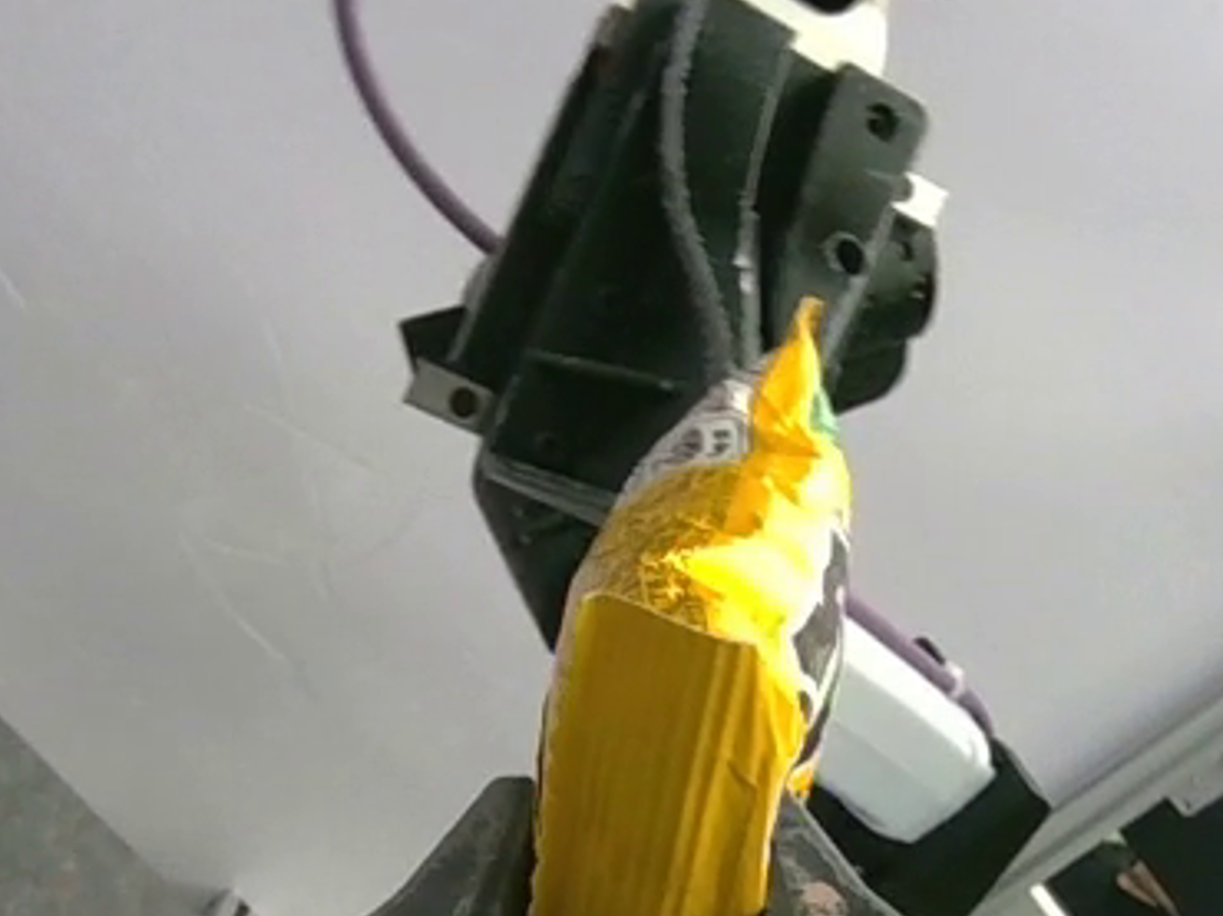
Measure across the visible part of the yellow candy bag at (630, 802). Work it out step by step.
Real size ≈ 1.8 cm
Opposite edges: (543, 782), (771, 835)
Size in the image = √((771 − 543)² + (835 − 782)²) = 234 px
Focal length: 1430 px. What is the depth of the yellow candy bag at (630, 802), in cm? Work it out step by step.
Distance = focal length × real size ÷ size in the image = 1430 × 1.8 ÷ 234 = 11.0 cm
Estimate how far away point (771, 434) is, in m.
0.121
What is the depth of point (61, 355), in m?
0.811
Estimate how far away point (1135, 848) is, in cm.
105.0
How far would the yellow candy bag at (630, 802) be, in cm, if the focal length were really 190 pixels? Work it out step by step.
Distance = focal length × real size ÷ size in the image = 190 × 1.8 ÷ 234 = 1.5 cm
